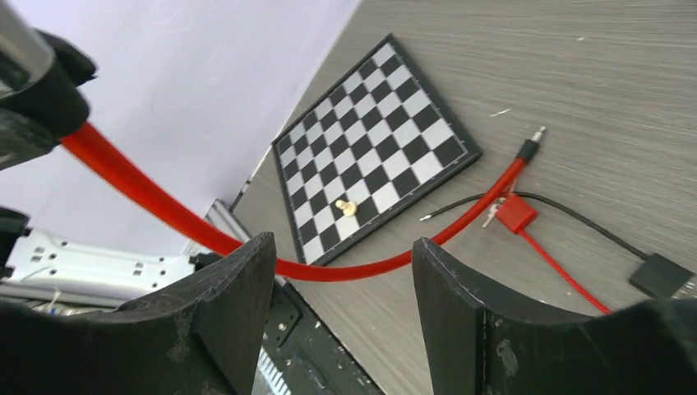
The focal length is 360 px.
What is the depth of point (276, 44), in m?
0.77
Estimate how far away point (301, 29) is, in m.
0.78
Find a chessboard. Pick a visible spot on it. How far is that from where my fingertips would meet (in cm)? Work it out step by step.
Where the fingertips would meet: at (343, 238), depth ~ 14.9 cm
Chessboard: at (378, 143), depth ~ 54.5 cm
Ahead = object depth - fingertip depth = 54.5 - 14.9 = 39.6 cm
Right of the fingertips ~ 4.6 cm
Down from the fingertips ~ -10.1 cm
Distance = sqrt(ahead**2 + right**2 + down**2) = sqrt(39.6**2 + 4.6**2 + (-10.1)**2) = 41.1 cm
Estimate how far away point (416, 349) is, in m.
0.42
